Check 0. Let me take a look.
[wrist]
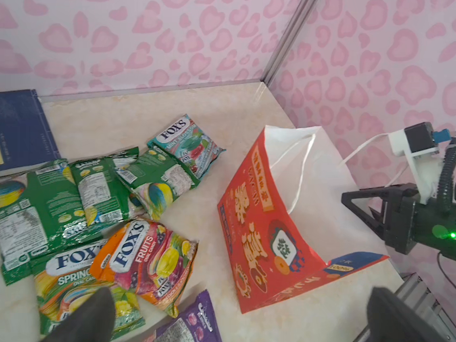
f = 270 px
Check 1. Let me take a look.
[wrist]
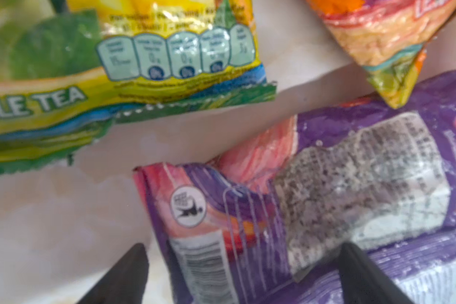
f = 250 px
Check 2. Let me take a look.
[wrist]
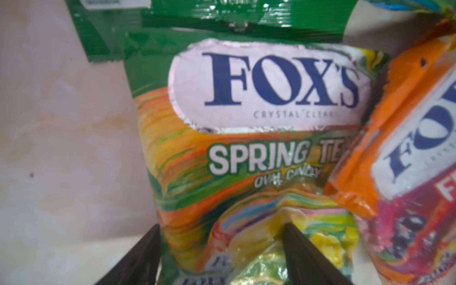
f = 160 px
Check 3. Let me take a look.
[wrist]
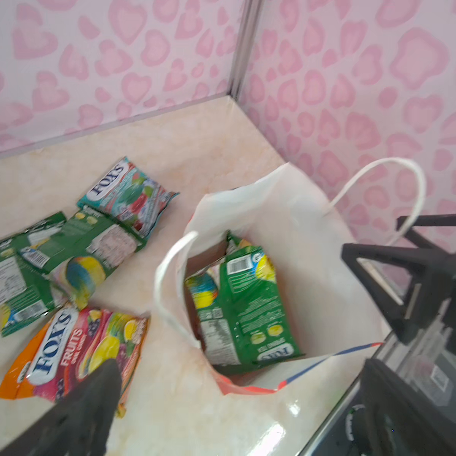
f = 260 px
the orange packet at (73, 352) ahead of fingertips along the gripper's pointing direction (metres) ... 0.185
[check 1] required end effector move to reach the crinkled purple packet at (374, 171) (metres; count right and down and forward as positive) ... (0.045, -0.036, 0.003)
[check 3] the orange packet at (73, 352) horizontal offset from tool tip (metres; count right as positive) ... -0.227
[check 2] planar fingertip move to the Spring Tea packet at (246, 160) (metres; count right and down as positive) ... (0.010, -0.053)
